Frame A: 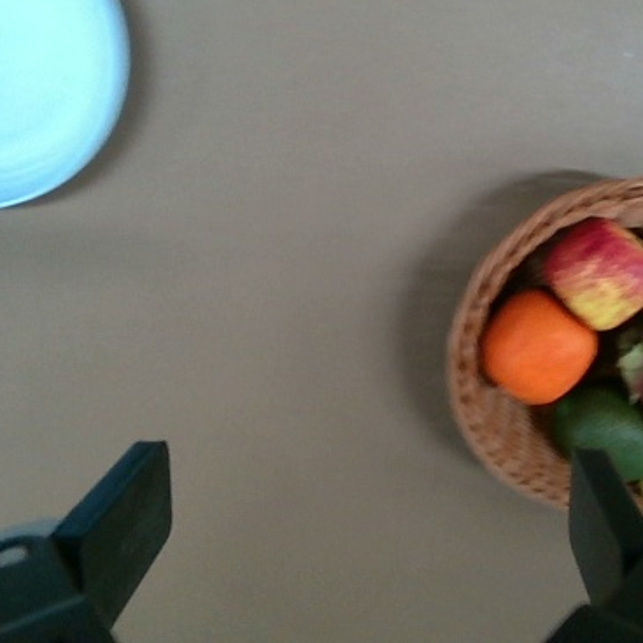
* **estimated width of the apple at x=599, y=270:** 6.8 centimeters
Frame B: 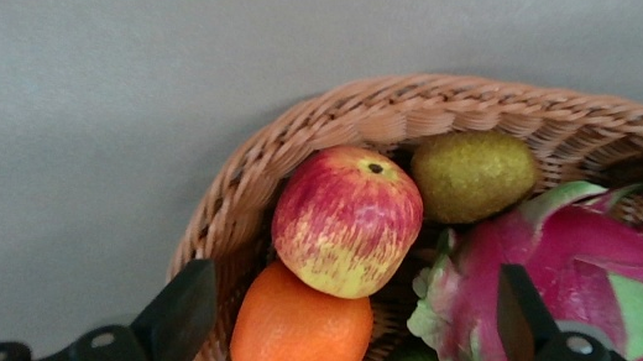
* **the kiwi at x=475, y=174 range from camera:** 23.9 centimeters
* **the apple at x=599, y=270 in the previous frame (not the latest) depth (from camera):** 42.6 centimeters
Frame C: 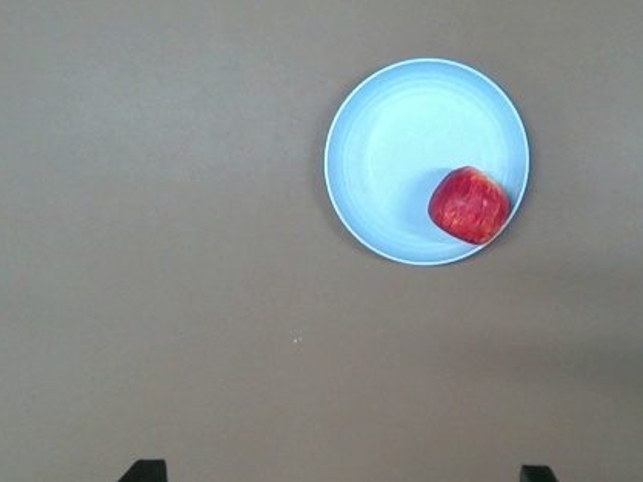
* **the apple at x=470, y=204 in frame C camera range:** 55.8 centimeters
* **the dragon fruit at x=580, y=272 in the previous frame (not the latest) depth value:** 21.0 centimeters
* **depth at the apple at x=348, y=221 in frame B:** 21.2 centimeters
